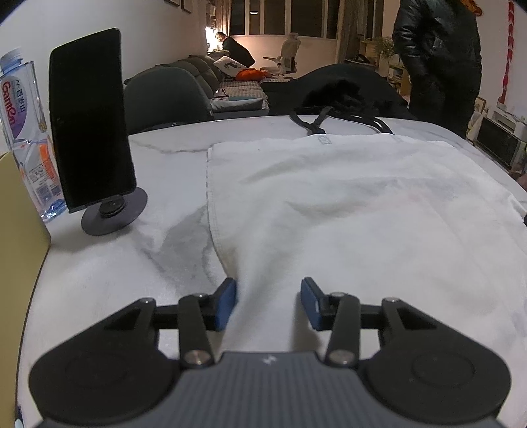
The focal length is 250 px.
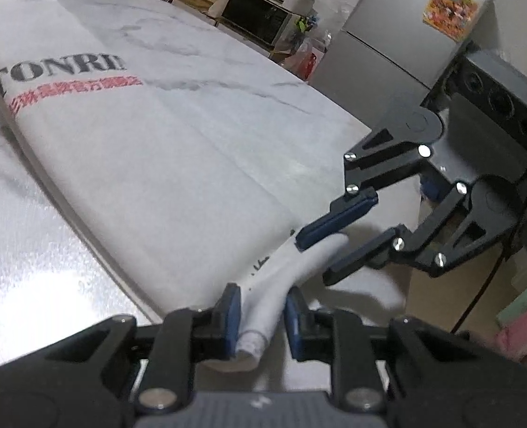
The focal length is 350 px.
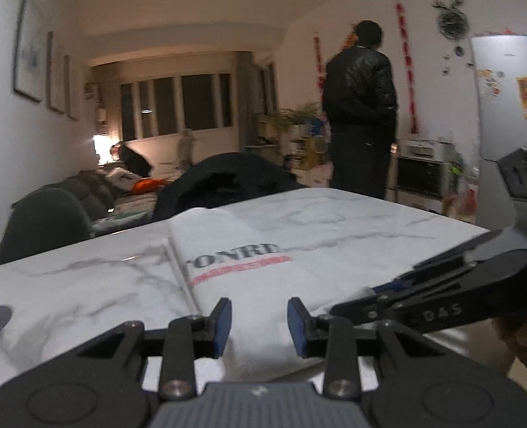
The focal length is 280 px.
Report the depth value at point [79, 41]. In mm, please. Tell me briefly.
Estimated at 2477 millimetres.

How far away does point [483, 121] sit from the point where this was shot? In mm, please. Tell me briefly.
Depth: 1270 millimetres.

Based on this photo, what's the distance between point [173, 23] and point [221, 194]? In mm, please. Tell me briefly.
They're about 3465 millimetres apart.

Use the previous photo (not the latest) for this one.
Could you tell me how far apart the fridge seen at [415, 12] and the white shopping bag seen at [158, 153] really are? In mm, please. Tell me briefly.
1759 millimetres

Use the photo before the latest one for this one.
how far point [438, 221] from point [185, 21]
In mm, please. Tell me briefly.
About 495 millimetres, straight-line.

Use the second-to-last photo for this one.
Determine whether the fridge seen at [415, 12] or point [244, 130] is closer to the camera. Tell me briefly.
Point [244, 130].

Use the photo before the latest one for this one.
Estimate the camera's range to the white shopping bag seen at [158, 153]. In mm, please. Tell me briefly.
I'd estimate 204 millimetres.

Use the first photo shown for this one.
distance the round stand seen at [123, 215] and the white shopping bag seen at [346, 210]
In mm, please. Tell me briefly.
232 millimetres or so.

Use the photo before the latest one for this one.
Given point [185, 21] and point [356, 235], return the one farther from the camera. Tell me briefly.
Probably point [185, 21].

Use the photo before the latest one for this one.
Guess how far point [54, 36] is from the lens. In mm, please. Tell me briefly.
I'd estimate 217 millimetres.

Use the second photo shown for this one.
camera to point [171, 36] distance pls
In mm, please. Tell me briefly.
The camera is 412 millimetres from point [171, 36].

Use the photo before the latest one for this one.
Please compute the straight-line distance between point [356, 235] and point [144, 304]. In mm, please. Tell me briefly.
Around 191 millimetres, point to point.

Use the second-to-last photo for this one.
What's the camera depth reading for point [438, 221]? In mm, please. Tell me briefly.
Its depth is about 203 millimetres.

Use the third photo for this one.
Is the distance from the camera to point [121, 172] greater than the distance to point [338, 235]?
Yes.

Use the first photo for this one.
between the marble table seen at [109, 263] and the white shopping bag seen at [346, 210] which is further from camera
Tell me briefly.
Looks like the white shopping bag.

